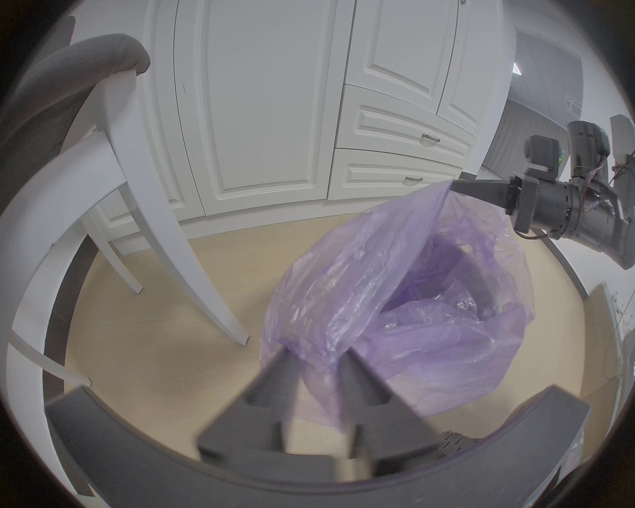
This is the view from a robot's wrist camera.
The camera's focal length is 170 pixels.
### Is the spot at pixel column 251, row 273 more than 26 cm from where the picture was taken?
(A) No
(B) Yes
(B) Yes

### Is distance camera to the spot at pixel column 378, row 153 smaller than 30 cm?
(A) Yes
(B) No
(B) No

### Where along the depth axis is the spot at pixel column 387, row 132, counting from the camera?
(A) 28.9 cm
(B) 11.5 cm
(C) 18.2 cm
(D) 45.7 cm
(D) 45.7 cm

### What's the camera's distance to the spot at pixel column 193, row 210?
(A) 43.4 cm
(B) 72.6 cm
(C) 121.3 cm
(A) 43.4 cm

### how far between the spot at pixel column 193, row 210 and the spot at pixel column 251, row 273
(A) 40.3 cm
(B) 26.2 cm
(B) 26.2 cm

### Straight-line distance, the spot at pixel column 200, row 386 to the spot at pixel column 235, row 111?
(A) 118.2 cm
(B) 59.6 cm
(B) 59.6 cm

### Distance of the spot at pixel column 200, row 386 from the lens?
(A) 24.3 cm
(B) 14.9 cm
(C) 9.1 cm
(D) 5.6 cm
(A) 24.3 cm

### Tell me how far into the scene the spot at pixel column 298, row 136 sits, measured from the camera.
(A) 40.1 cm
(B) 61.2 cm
(A) 40.1 cm

